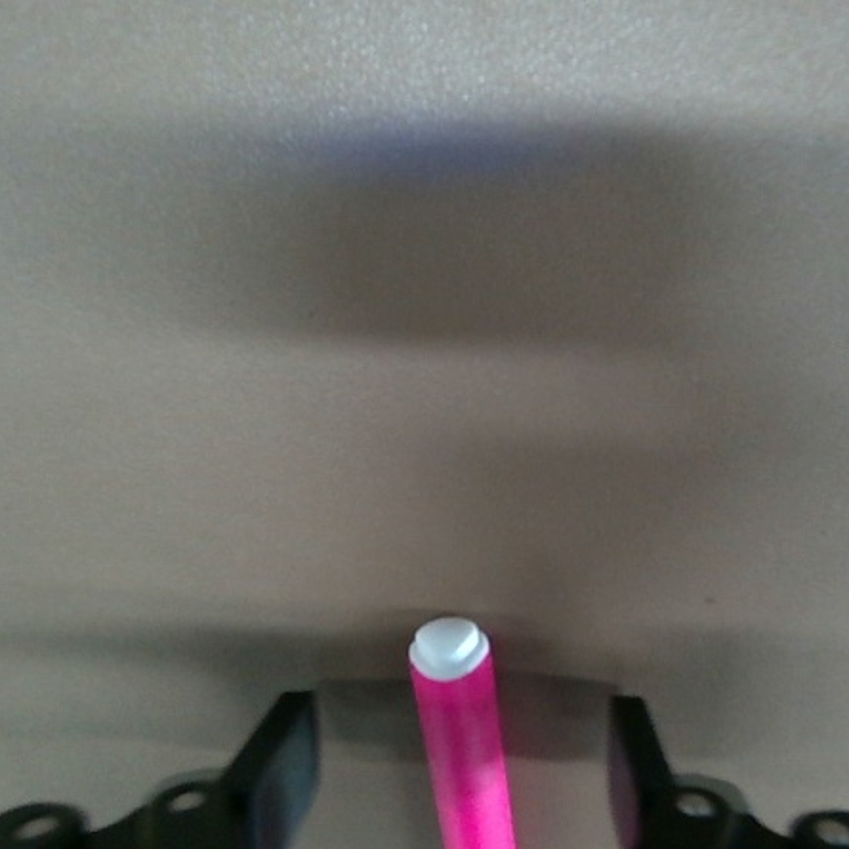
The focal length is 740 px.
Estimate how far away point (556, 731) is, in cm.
15.7
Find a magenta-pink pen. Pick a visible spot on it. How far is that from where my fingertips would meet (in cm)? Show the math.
Where the fingertips would meet: pixel (467, 729), depth ~ 16.4 cm
Magenta-pink pen: pixel (468, 766), depth ~ 14.6 cm
Ahead = object depth - fingertip depth = 14.6 - 16.4 = -1.8 cm
Right of the fingertips ~ 0.1 cm
Down from the fingertips ~ 0.1 cm
Straight-line distance = sqrt(ahead**2 + right**2 + down**2) = sqrt((-1.8)**2 + 0.1**2 + 0.1**2) = 1.8 cm
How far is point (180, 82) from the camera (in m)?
0.111
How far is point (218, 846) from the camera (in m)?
0.103
